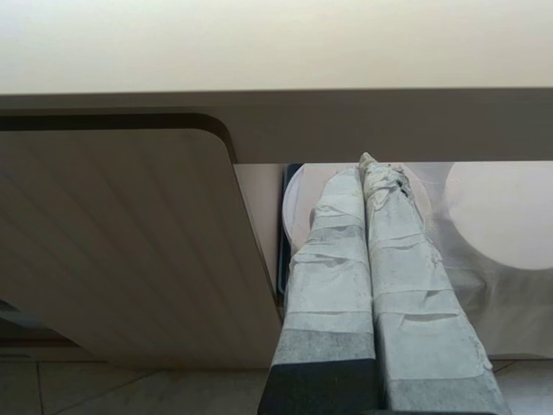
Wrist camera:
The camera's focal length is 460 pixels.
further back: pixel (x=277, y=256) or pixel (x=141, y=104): pixel (x=277, y=256)
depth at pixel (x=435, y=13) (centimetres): 34.7
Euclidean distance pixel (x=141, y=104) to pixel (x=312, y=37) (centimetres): 13.5
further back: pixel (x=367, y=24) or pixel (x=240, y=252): pixel (x=240, y=252)
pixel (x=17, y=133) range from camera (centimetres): 37.8
